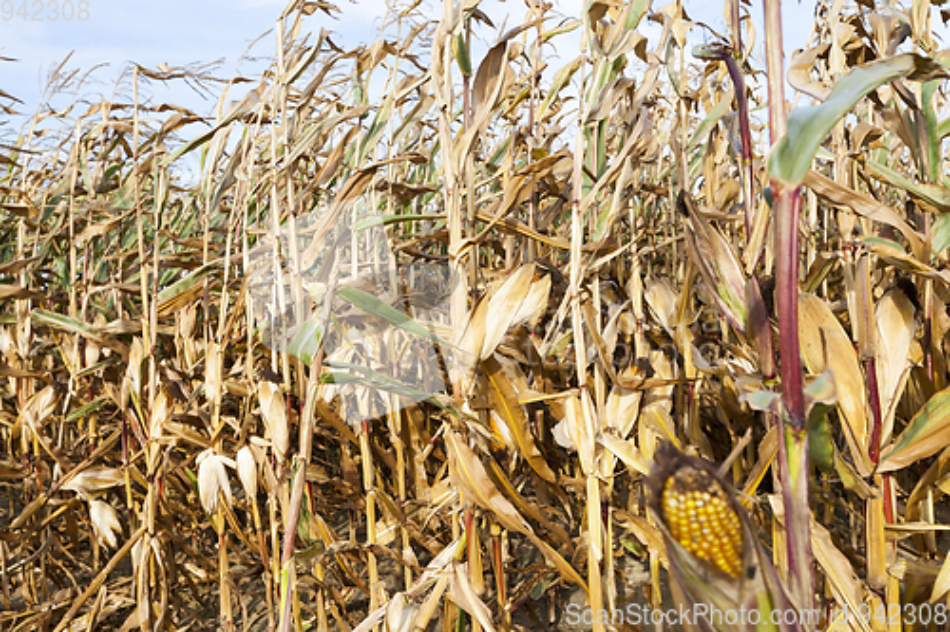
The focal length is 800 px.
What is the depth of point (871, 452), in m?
1.357
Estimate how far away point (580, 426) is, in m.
1.411
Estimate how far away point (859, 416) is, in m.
1.329
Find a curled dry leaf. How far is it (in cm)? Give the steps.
Location: (274, 416)
Opposite edges: (266, 382), (284, 456)
Span in the image = √((284 - 266)² + (456 - 382)²) = 76 px
Actual span ≈ 15.5 cm
Distance = focal length · actual span / span in the image = 800 · 15.5 / 76 = 163.2 cm
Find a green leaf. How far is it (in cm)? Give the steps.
Location: (392, 219)
Opposite edges: (354, 223), (443, 215)
Span in the image = √((443 - 354)² + (223 - 215)²) = 89 px
Actual span ≈ 16.5 cm
Distance = focal length · actual span / span in the image = 800 · 16.5 / 89 = 148.3 cm
